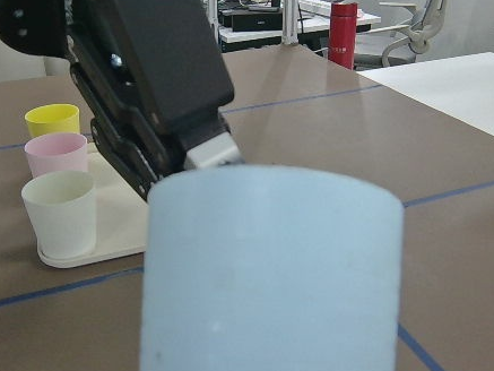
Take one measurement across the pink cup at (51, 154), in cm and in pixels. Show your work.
True span ≈ 7.0 cm
Edge pixels: (27, 157), (86, 150)
Apparent span = √((86 - 27)² + (157 - 150)²) = 59 px
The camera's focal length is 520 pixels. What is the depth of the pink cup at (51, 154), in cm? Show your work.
Distance from the camera = focal length · true span / apparent span = 520 · 7.0 / 59 = 61.7 cm
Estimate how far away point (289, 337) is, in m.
0.107
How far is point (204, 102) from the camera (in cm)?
21.0
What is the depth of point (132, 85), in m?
0.233
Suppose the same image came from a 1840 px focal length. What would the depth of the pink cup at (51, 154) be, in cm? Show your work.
Distance from the camera = focal length · true span / apparent span = 1840 · 7.0 / 59 = 218.3 cm
